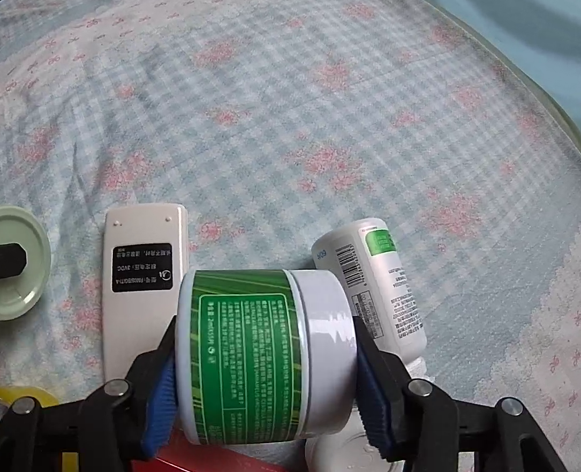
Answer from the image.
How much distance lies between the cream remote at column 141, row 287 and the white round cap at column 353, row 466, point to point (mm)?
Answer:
152
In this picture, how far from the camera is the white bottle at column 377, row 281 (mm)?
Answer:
165
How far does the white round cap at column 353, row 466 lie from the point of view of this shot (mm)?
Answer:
129
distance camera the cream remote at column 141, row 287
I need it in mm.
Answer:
176
